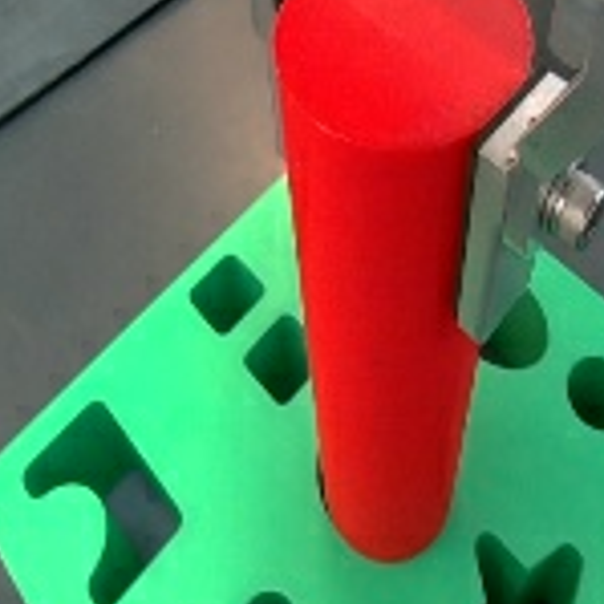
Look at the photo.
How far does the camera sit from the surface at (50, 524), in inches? 9.7
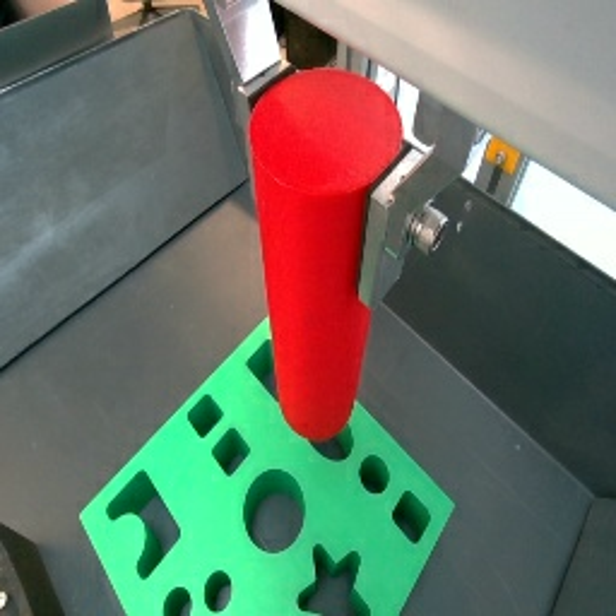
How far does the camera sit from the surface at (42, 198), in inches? 18.0
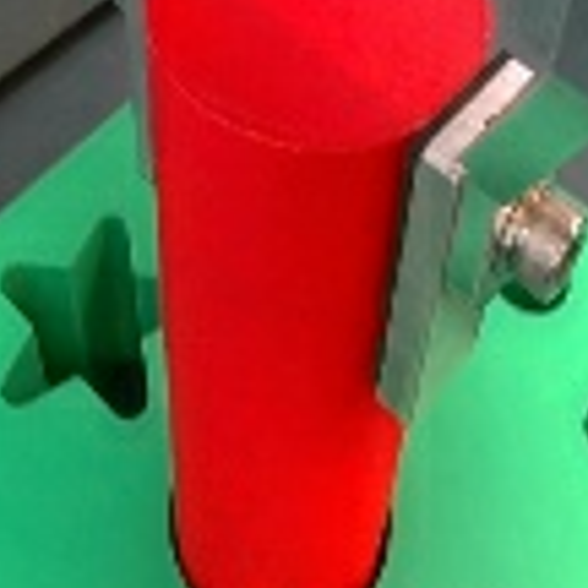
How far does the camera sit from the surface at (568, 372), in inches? 8.8
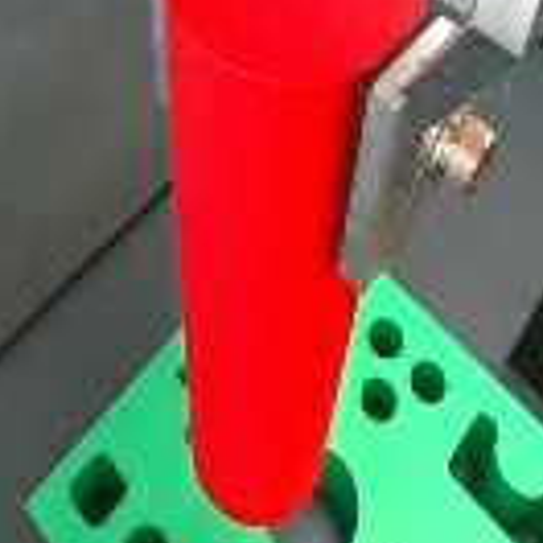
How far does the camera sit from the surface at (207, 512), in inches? 13.5
